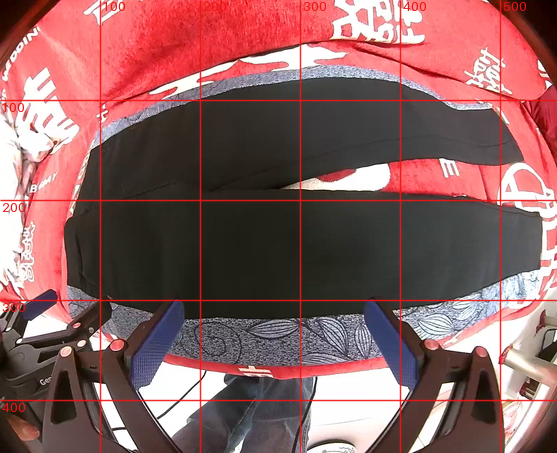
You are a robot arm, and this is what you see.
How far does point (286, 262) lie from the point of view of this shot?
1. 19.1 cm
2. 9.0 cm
1. 19.1 cm
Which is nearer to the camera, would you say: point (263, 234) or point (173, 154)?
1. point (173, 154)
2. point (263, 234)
2. point (263, 234)
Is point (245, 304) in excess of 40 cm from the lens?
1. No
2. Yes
1. No
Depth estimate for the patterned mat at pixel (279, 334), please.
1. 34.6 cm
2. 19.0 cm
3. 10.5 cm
2. 19.0 cm
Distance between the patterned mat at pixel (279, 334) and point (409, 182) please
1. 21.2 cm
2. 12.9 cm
1. 21.2 cm
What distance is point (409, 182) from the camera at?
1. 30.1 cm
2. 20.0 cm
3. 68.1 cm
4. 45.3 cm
2. 20.0 cm
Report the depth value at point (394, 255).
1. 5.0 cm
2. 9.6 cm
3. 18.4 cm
3. 18.4 cm
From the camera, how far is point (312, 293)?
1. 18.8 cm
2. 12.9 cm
1. 18.8 cm
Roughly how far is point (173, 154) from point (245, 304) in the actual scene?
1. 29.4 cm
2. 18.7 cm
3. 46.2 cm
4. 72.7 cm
2. 18.7 cm
